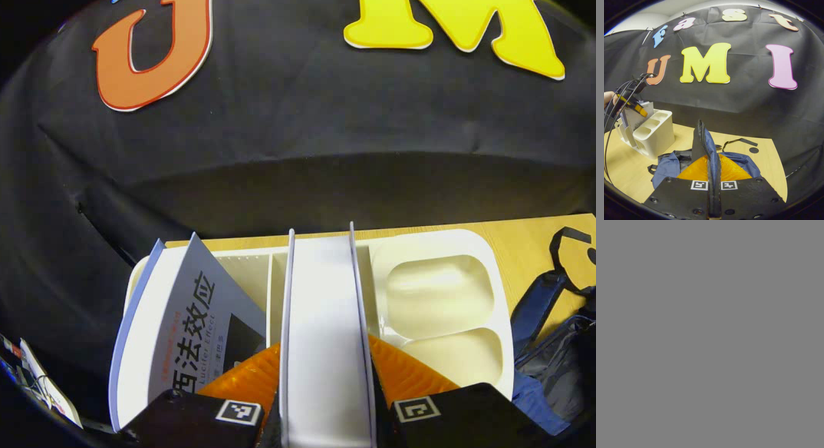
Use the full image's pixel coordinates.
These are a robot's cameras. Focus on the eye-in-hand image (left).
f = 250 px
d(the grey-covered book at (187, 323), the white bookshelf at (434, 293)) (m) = 0.166
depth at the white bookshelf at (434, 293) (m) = 0.150
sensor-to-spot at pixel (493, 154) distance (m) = 0.260
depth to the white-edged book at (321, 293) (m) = 0.132
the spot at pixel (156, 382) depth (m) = 0.075
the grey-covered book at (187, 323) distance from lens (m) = 0.117
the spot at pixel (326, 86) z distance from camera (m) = 0.259
